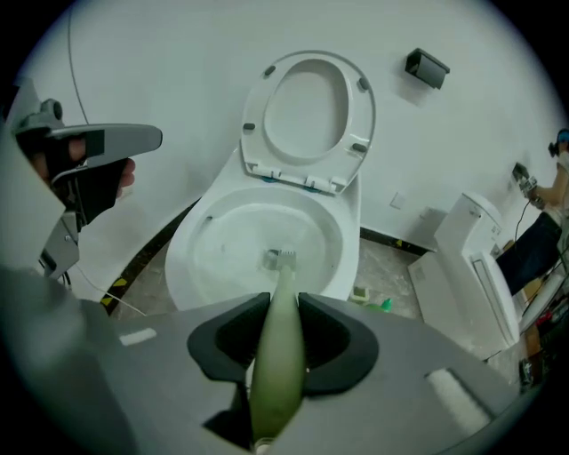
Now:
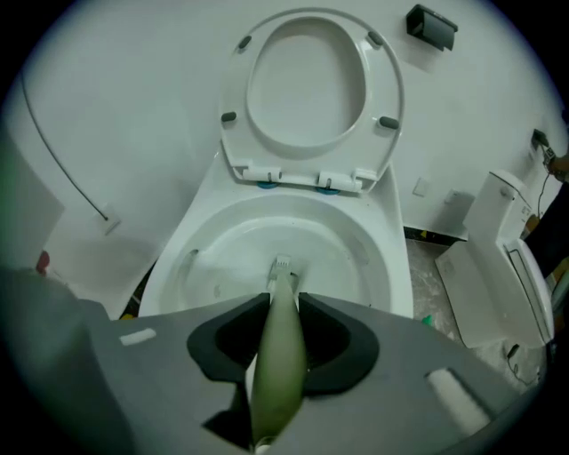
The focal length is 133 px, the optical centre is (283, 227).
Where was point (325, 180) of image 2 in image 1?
[311, 182]
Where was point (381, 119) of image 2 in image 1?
[354, 145]
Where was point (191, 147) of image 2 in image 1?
[203, 138]
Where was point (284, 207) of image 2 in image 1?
[279, 197]
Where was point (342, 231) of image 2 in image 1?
[319, 219]
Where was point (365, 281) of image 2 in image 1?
[330, 252]
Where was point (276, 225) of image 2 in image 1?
[271, 210]
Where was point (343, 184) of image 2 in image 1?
[323, 186]
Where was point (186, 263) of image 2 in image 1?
[203, 225]
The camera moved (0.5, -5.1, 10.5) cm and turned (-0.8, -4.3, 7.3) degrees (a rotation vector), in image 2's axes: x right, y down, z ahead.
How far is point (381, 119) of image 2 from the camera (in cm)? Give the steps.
Same point in image 1: (354, 145)
Lens distortion: too large to triangulate
Depth by eye ≈ 15.9 cm
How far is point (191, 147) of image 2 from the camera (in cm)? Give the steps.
Same point in image 1: (203, 138)
Lens distortion: too large to triangulate
Depth by eye ≈ 61.8 cm
